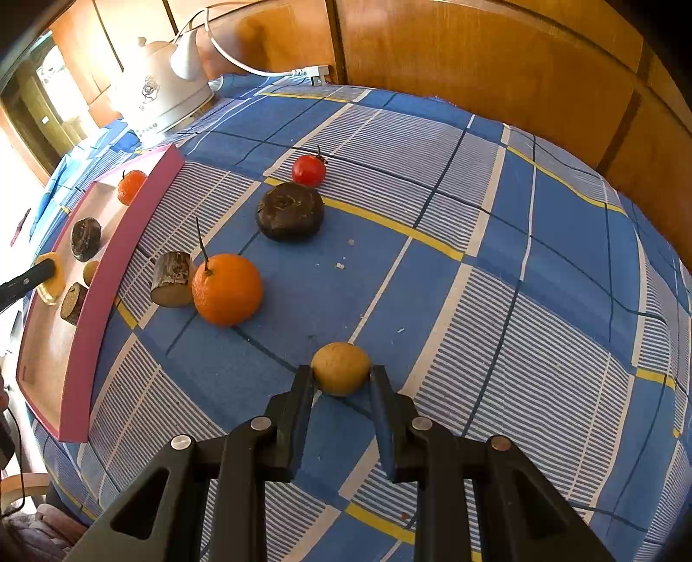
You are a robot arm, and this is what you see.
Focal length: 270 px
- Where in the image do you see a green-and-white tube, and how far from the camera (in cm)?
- This photo doesn't show any green-and-white tube.
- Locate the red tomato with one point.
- 308,170
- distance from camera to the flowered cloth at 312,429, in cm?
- I can't answer that: there isn't a flowered cloth in the photo.
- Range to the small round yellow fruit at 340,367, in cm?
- 11.3 cm
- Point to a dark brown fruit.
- 289,210
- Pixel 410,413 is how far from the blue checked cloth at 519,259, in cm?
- 13.1 cm
